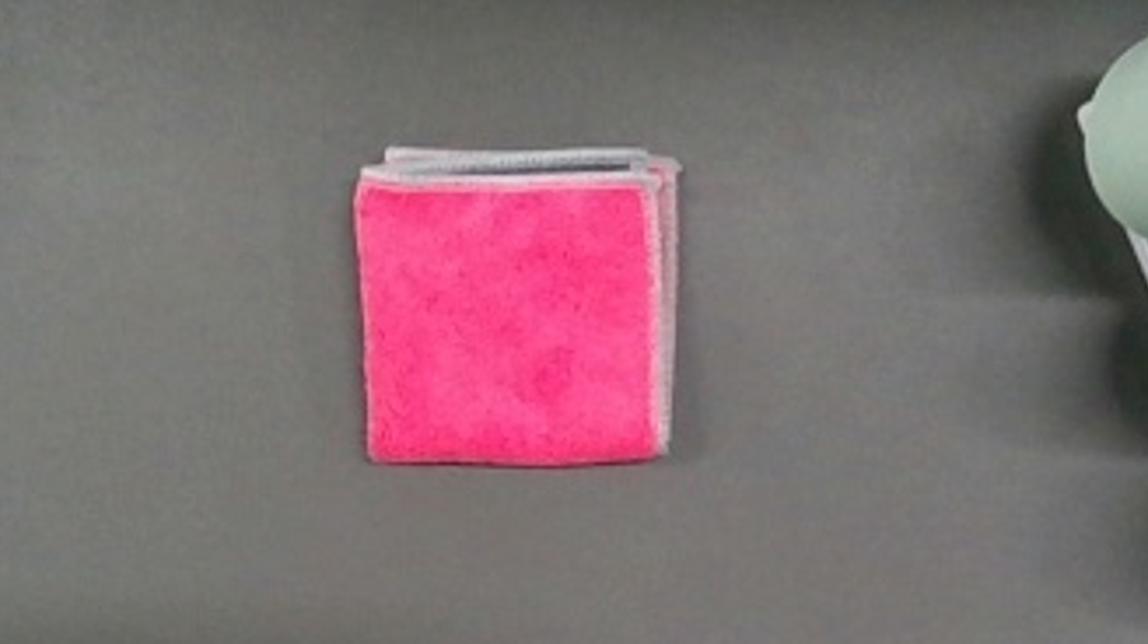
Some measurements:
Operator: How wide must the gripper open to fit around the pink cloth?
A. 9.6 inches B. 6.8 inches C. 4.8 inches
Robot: C
